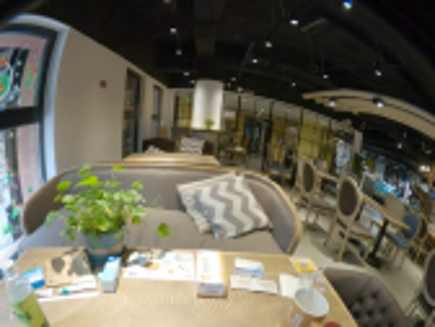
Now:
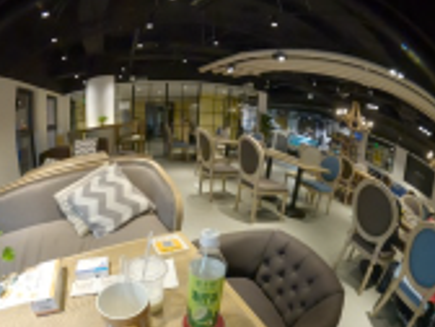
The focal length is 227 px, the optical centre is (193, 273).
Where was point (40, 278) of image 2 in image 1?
[207, 264]
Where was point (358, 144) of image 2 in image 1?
[434, 203]
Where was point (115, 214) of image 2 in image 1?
[238, 222]
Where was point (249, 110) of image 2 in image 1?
[344, 146]
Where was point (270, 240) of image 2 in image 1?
[368, 283]
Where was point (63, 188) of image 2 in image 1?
[187, 182]
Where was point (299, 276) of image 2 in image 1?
[382, 318]
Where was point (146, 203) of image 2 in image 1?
[266, 221]
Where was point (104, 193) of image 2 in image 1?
[232, 200]
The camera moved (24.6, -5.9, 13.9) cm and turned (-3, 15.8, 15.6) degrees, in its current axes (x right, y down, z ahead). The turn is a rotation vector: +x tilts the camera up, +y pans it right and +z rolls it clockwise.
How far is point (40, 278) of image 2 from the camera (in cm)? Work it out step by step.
In image 1: (207, 264)
Lens distortion: too large to triangulate
Depth by eye ≈ 48.9 cm
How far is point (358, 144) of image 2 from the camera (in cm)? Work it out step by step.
In image 1: (434, 203)
Lens distortion: too large to triangulate
Depth by eye ≈ 401.8 cm
